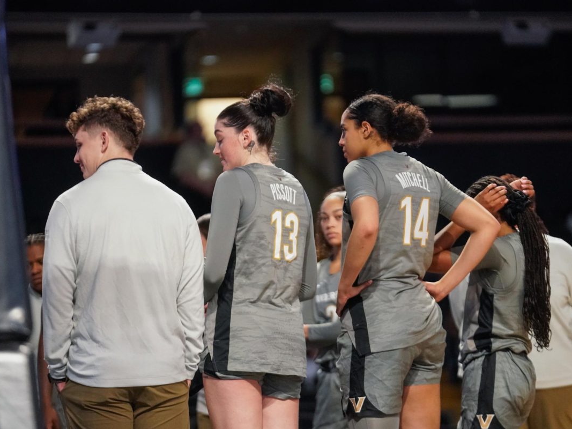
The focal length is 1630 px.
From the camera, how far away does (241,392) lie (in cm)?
525

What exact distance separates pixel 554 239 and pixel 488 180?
27.3 inches

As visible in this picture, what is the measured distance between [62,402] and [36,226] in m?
8.37

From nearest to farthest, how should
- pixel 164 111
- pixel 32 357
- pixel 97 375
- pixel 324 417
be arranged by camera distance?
pixel 32 357
pixel 97 375
pixel 324 417
pixel 164 111

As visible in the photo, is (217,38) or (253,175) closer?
(253,175)

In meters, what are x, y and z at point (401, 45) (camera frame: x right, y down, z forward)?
(1.09, -1.59, 15.34)

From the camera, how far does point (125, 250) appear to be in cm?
485

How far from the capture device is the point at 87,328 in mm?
4834

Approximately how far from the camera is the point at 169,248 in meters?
5.05

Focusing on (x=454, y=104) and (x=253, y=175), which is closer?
(x=253, y=175)

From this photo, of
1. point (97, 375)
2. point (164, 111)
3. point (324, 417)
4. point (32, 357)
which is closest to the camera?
point (32, 357)

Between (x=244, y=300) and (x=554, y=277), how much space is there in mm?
2147

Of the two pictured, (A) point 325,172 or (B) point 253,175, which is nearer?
(B) point 253,175

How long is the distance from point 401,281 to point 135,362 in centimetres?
123

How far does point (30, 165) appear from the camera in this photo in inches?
539

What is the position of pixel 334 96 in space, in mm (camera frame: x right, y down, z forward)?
(468, -1133, 15603)

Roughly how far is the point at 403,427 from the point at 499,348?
24.1 inches

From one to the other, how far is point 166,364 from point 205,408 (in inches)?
94.2

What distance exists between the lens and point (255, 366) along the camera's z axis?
5.24 meters

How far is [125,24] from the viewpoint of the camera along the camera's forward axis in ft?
43.3

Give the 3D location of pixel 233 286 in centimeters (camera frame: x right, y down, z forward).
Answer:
(-17, 24, 533)

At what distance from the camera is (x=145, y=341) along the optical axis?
4.88 metres

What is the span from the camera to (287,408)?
18.0ft
